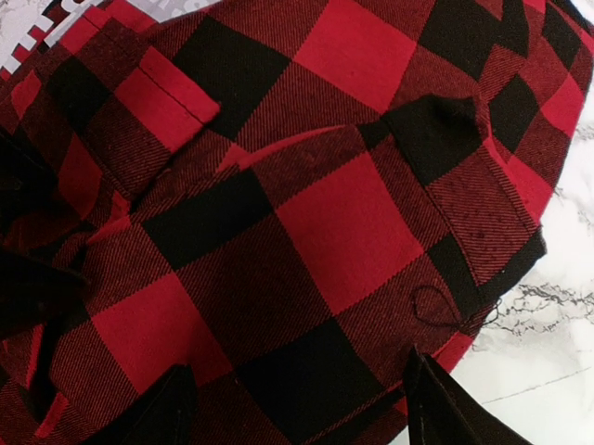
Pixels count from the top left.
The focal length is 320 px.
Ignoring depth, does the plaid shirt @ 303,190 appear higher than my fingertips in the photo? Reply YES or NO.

YES

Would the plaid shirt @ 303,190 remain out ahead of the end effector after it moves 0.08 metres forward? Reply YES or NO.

NO

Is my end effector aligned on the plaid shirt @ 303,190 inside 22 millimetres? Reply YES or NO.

NO

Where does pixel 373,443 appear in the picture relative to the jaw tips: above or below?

below

